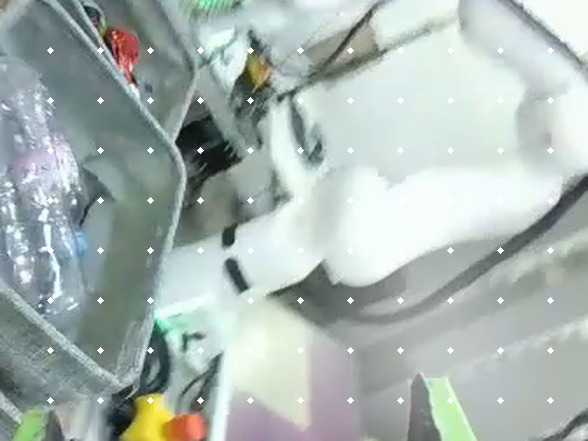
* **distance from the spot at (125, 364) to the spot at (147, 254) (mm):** 128
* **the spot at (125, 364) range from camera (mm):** 401
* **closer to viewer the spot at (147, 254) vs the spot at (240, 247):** spot at (147, 254)
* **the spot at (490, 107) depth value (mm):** 3608
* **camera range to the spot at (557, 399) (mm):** 2830
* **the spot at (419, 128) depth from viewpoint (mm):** 3684
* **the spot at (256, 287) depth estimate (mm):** 929
